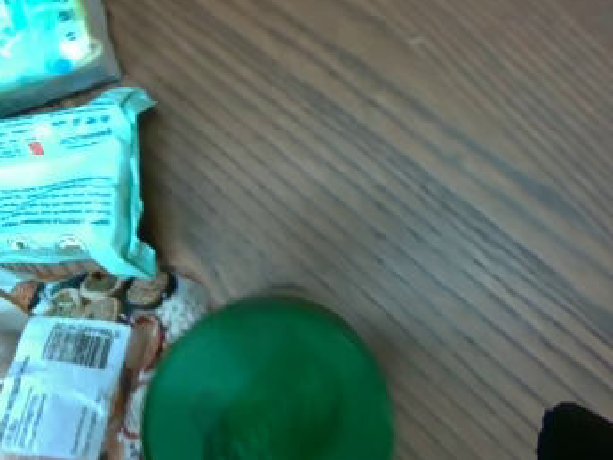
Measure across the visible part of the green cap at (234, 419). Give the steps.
Real size ≈ 6.4 cm
Edges: (144, 419), (391, 419)
Apparent size = 391 − 144 = 247 px
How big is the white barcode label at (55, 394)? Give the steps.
Real size ≈ 4.7 cm
Edges: (40, 455), (74, 321)
Apparent size = √((74 − 40)² + (455 − 321)²) = 138 px
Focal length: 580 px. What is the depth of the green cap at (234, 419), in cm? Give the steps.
Depth = focal length × real size / apparent size = 580 × 6.4 / 247 = 15.0 cm
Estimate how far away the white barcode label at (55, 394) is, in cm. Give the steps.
Depth = focal length × real size / apparent size = 580 × 4.7 / 138 = 19.8 cm
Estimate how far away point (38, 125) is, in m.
0.207
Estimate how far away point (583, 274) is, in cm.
22.3
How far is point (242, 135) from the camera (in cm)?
24.1
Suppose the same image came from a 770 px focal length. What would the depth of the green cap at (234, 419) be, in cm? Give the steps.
Depth = focal length × real size / apparent size = 770 × 6.4 / 247 = 20.0 cm
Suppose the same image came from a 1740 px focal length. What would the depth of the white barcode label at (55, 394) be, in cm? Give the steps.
Depth = focal length × real size / apparent size = 1740 × 4.7 / 138 = 59.3 cm
